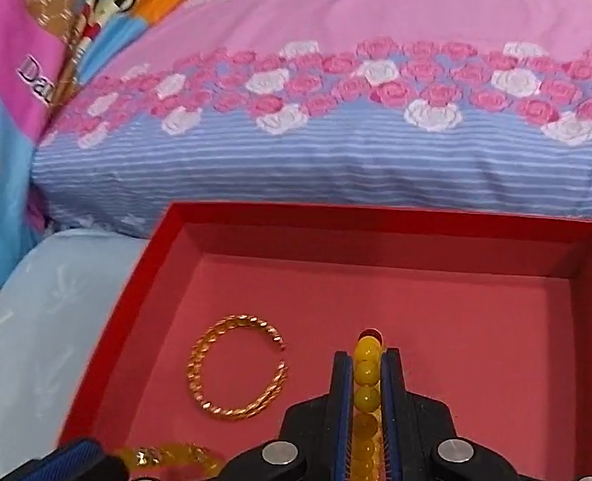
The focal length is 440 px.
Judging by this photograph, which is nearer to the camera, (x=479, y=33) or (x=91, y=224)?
(x=479, y=33)

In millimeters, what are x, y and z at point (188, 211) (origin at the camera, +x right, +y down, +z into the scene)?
(-65, -18, 263)

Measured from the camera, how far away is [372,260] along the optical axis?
24.6cm

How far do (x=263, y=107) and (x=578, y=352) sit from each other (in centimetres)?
27.1

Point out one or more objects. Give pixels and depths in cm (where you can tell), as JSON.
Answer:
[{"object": "twisted gold bangle", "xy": [237, 367]}, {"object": "yellow beads", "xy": [366, 385], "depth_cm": 11.9}, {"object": "amber bracelet", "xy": [172, 457]}]

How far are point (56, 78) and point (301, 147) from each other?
1.119 feet

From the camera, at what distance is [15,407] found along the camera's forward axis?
0.259 metres

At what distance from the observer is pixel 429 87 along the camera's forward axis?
299 millimetres

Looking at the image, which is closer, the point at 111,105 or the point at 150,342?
the point at 150,342

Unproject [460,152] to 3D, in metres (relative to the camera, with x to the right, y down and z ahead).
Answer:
(0.097, -0.053, 0.249)

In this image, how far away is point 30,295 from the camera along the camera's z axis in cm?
33.0

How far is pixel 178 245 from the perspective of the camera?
271 millimetres

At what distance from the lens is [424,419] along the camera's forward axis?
0.085 meters

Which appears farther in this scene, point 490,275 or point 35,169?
point 35,169

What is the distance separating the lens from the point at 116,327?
222mm

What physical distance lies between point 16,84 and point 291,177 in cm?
33.4

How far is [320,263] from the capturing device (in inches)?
10.32

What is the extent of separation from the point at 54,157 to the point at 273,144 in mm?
243
